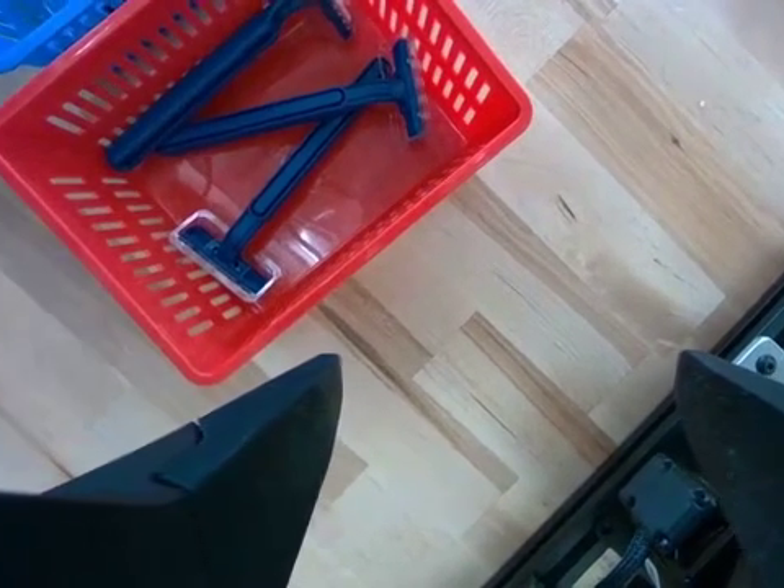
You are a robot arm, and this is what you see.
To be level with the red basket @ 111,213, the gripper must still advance 4.1 inches.
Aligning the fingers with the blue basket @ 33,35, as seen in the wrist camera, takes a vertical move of 2.9 inches up.
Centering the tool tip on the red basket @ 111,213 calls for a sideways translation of 5.8 inches left.
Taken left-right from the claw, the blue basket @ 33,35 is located 5.9 inches left.
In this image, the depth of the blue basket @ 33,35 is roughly 6.6 inches.
